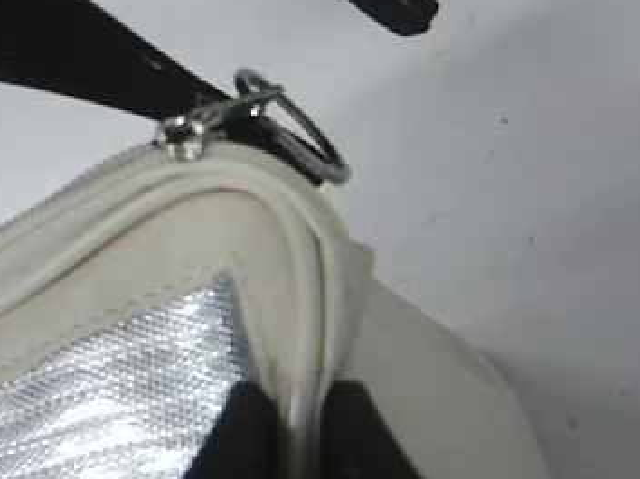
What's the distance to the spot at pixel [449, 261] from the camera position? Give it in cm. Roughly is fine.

25 cm

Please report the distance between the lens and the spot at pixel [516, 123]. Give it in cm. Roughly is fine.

25 cm

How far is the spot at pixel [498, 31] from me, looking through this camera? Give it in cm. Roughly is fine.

26 cm

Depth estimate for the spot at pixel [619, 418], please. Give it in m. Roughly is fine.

0.21 m

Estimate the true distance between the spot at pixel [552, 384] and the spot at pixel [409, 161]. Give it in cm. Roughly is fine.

8 cm

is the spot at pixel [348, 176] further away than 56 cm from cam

no

